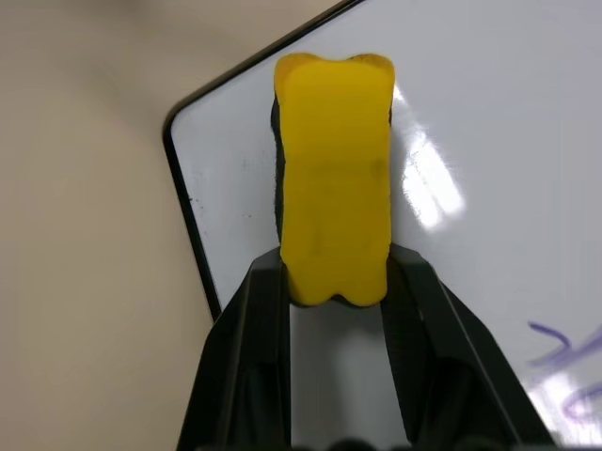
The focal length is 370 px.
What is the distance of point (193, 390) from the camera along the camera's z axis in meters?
0.060

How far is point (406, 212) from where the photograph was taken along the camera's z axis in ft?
0.392

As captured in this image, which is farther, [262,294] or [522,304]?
[522,304]

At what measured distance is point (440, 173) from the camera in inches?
4.68

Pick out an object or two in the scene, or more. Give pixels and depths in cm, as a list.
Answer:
- eraser [333, 173]: 9.0 cm

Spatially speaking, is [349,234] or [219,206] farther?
[219,206]

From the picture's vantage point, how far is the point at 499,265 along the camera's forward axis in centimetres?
10.9

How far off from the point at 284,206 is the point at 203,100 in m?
0.085

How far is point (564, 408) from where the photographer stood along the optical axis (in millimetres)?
99

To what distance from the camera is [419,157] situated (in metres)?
0.122

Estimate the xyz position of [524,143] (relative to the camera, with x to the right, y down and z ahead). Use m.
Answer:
(0.070, -0.025, 0.113)

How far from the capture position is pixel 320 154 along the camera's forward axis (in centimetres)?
9.1

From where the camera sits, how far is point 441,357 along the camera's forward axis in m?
0.063

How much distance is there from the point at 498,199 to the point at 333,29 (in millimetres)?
86

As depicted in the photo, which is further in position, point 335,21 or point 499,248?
point 335,21

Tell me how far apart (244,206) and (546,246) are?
0.098 metres

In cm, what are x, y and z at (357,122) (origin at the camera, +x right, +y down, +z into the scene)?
(1.5, -2.5, 9.1)

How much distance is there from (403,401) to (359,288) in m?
0.025
